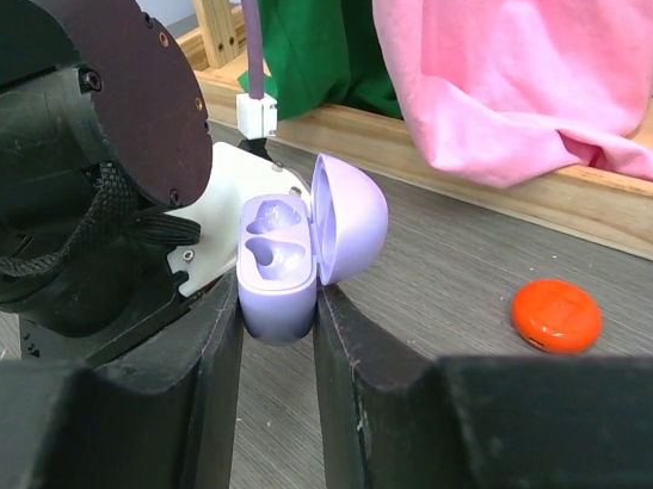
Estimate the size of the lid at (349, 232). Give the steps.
Actual span ~ 2.9 cm
Edges: (349, 165), (349, 277)
Span in pixels = 277 - 165 = 112 px
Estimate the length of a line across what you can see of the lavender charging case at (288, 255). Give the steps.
Actual span ~ 4.6 cm
Edges: (241, 307), (363, 173)
Span in pixels = sqrt((363 - 241)**2 + (307 - 173)**2) = 181 px
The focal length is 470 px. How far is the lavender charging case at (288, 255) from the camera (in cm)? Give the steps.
Depth = focal length * actual span / span in pixels = 470 * 4.6 / 181 = 11.9 cm
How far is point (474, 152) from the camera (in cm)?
32.0
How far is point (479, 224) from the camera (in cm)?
36.6
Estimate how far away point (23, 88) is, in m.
0.110
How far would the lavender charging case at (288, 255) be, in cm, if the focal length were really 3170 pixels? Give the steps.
Depth = focal length * actual span / span in pixels = 3170 * 4.6 / 181 = 80.6 cm
